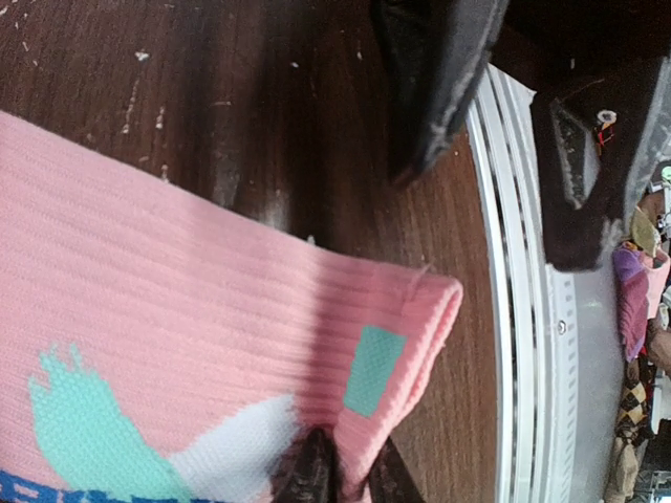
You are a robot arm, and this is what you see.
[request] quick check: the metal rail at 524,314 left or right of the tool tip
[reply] right
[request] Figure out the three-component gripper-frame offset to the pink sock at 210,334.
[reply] 33 mm left / 39 mm up / 1 mm forward
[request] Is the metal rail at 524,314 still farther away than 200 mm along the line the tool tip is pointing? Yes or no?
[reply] no
